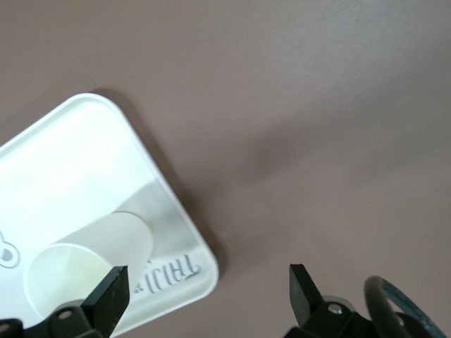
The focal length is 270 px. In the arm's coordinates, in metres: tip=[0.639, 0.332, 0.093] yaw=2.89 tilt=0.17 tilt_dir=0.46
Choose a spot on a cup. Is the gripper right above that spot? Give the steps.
Cup: at (66, 270)
Going straight down, the gripper lands at: (227, 211)
Offset right in the image: about -0.127 m
Offset up in the image: about -0.035 m
Image right, in the arm's axes = (cos(yaw), sin(yaw)) = (cos(2.89), sin(2.89)) = (-0.969, 0.249)
Image up, in the arm's axes = (-sin(yaw), cos(yaw)) = (-0.249, -0.969)
Move = offset right * image right + offset up * image up = -0.127 * (-0.969, 0.249) + (-0.035) * (-0.249, -0.969) = (0.132, 0.002) m
Target = tip + move = (0.639, 0.332) + (0.132, 0.002) = (0.771, 0.334) m
Length of the move = sqrt(0.132^2 + 0.002^2) = 0.132 m
Lined up (within 0.02 m)? 0.132 >= 0.02, so no
